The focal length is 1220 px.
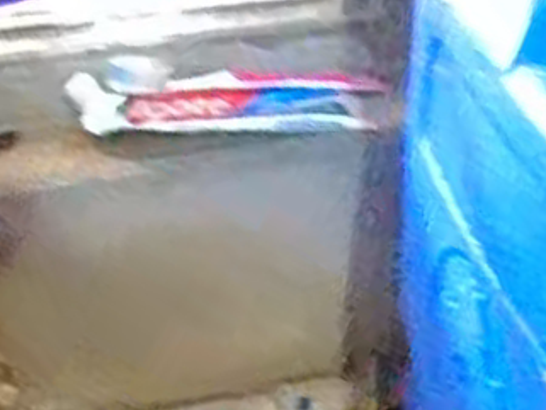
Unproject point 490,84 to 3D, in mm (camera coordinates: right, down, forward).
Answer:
(95, -53, 535)

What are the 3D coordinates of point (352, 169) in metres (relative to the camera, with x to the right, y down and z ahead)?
(0.050, -0.022, 0.757)

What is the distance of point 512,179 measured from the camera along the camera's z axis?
52.1 cm

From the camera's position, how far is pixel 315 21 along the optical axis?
752 mm

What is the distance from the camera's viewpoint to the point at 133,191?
2.403ft

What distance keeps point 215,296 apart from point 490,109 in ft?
0.971

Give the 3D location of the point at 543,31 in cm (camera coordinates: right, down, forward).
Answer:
(11.4, -7.3, 51.5)

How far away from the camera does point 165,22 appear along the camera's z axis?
72.3 cm

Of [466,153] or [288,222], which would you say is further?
[288,222]

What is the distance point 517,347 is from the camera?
0.523 meters

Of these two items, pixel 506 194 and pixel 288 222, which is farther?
pixel 288 222

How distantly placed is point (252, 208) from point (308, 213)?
37 mm

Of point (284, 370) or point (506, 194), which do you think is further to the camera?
point (284, 370)

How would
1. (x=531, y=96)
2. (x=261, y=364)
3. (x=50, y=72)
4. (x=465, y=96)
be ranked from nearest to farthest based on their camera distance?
(x=531, y=96) → (x=465, y=96) → (x=50, y=72) → (x=261, y=364)

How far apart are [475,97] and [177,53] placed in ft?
0.747

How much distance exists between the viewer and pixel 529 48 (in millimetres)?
515

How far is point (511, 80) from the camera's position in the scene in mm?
504

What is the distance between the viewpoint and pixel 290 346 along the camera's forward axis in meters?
0.809

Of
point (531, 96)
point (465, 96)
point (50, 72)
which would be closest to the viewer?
point (531, 96)

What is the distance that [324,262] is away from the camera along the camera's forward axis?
78.9 centimetres

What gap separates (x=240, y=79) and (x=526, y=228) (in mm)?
277

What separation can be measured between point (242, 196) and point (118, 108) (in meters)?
0.096

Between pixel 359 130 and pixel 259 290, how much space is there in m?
0.125
